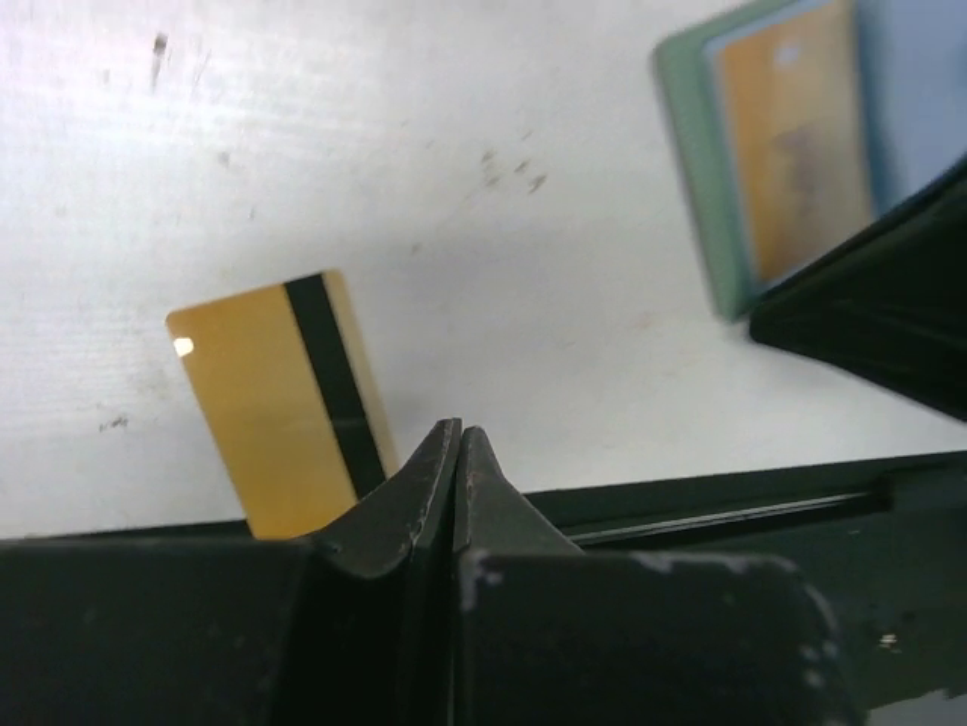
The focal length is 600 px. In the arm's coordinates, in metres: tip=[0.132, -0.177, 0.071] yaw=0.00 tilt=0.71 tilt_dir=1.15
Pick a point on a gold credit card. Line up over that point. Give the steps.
Gold credit card: pixel (274, 359)
Going straight down, the gripper lands at: (412, 381)
Error right in the image ≈ -0.044 m
Error up in the image ≈ 0.011 m
Image right, in the arm's axes = (cos(yaw), sin(yaw)) = (cos(0.00), sin(0.00)) = (1.000, 0.000)
Image up, in the arm's axes = (-sin(yaw), cos(yaw)) = (0.000, 1.000)
Move = error right · image right + error up · image up = -0.044 · (1.000, 0.000) + 0.011 · (0.000, 1.000) = (-0.044, 0.011) m
Goal = tip + move = (0.132, -0.177) + (-0.044, 0.011) = (0.088, -0.166) m
Distance to move = √((-0.044)² + 0.011²) = 0.045 m
Lined up to begin with (within 0.02 m)? 0.045 ≥ 0.02, so no
